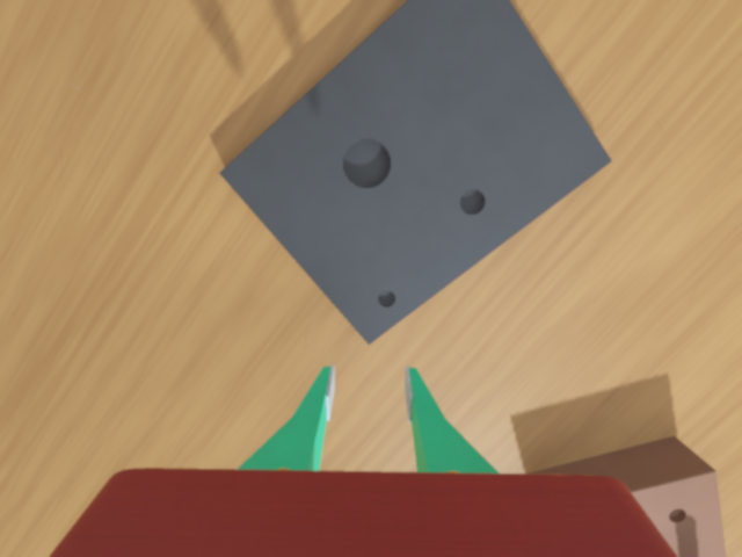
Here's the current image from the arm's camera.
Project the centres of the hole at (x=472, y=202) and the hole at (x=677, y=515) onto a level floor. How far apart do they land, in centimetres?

roughly 21.7 cm

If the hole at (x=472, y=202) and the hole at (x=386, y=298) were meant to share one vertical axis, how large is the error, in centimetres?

roughly 6.8 cm

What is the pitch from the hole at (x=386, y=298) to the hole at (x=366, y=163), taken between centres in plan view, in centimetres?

roughly 7.2 cm

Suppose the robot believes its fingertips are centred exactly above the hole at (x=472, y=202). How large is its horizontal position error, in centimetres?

roughly 8.2 cm

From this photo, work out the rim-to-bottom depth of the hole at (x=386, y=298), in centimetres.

roughly 0.4 cm

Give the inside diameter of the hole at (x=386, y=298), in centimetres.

roughly 1.0 cm

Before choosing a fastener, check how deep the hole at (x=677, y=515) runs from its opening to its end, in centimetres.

roughly 0.4 cm

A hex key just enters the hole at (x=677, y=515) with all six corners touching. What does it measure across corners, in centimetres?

roughly 1.0 cm

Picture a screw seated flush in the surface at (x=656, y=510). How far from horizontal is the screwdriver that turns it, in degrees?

roughly 90°

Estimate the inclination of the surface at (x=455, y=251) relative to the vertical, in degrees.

roughly 90°

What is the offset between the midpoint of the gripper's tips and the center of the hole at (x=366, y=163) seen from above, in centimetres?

roughly 8.2 cm

